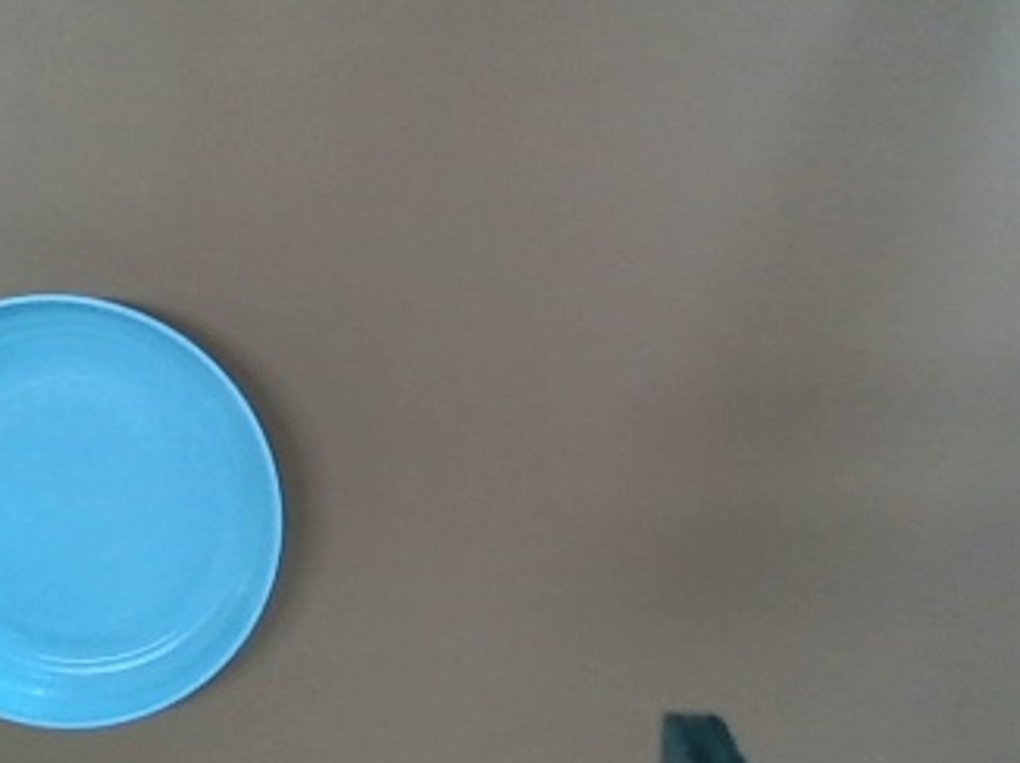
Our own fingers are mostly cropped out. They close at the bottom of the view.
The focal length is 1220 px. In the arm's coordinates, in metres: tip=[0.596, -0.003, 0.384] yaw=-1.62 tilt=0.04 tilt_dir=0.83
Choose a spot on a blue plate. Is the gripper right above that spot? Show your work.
Blue plate: pixel (57, 486)
Spot straight below the gripper: (391, 357)
Error right in the image ≈ -0.154 m
Error up in the image ≈ -0.059 m
Image right, in the arm's axes = (cos(yaw), sin(yaw)) = (cos(-1.62), sin(-1.62)) = (-0.049, -0.999)
Image up, in the arm's axes = (-sin(yaw), cos(yaw)) = (0.999, -0.049)
Move = error right · image right + error up · image up = -0.154 · (-0.049, -0.999) + (-0.059) · (0.999, -0.049) = (-0.051, 0.157) m
Goal = tip + move = (0.596, -0.003) + (-0.051, 0.157) = (0.545, 0.154) m
Length of the move = √((-0.051)² + 0.157²) = 0.165 m
Lined up (within 0.02 m)? 0.165 ≥ 0.02, so no
